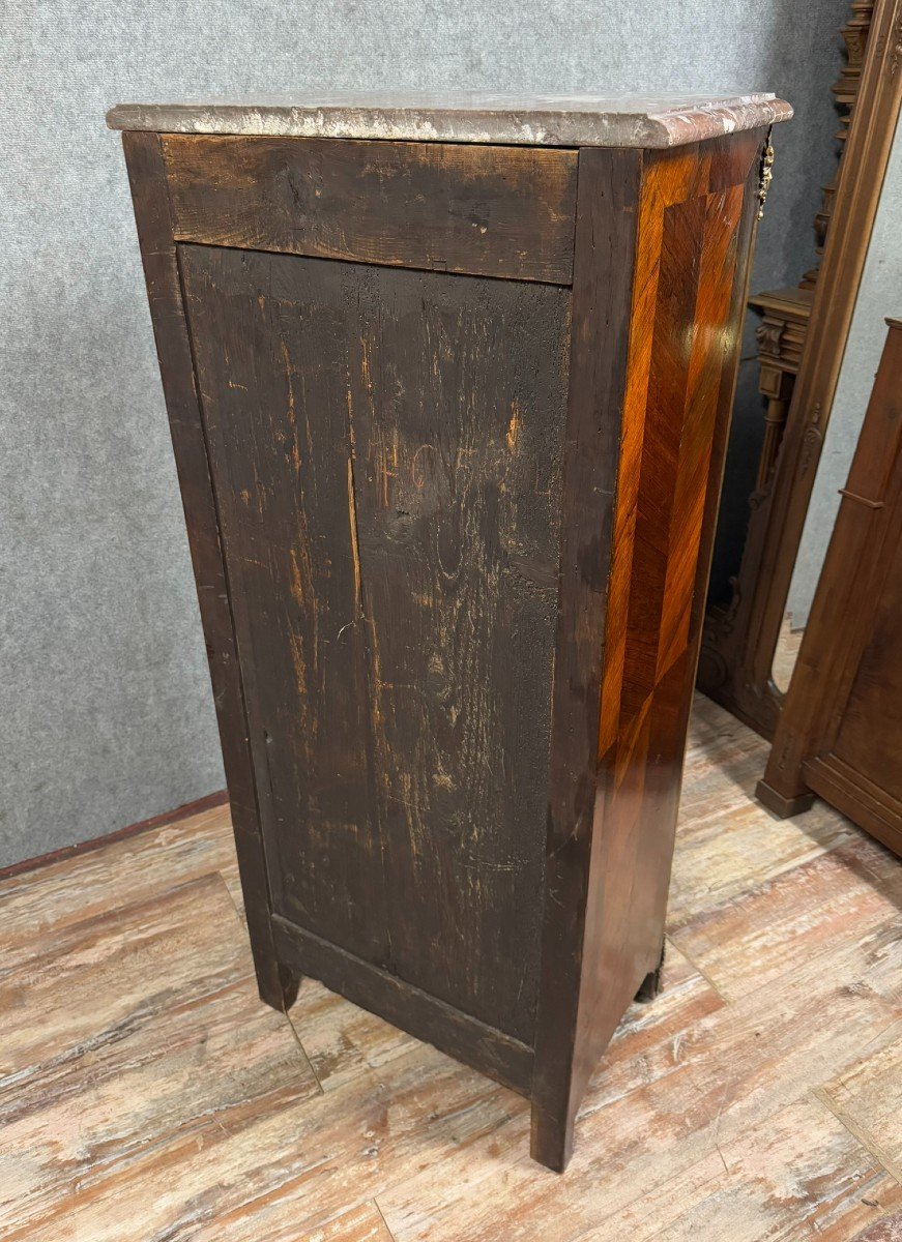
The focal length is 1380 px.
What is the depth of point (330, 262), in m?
1.467
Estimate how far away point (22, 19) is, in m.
1.906
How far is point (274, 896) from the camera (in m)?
2.050
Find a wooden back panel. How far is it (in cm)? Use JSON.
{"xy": [390, 600], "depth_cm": 163.2}
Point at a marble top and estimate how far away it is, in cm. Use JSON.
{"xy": [470, 116], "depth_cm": 130.9}
